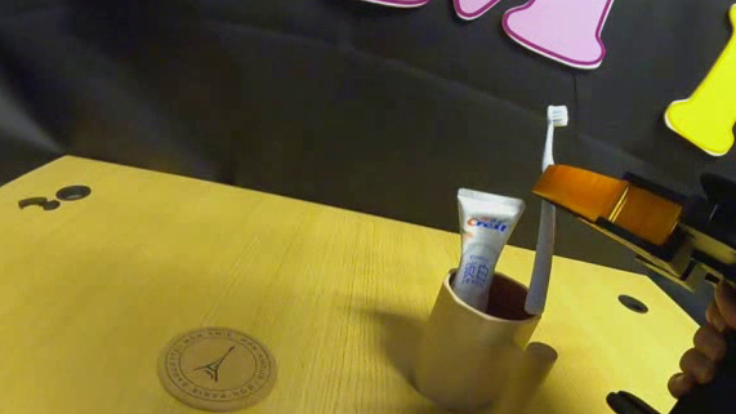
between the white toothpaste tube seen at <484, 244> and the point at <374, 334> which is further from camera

the point at <374, 334>

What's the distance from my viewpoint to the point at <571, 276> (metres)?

~0.543 metres

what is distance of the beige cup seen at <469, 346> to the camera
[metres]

~0.246 metres

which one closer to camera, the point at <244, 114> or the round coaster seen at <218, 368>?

the round coaster seen at <218, 368>

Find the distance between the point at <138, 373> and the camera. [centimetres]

~23.7 centimetres

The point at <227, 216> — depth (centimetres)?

~50.5 centimetres

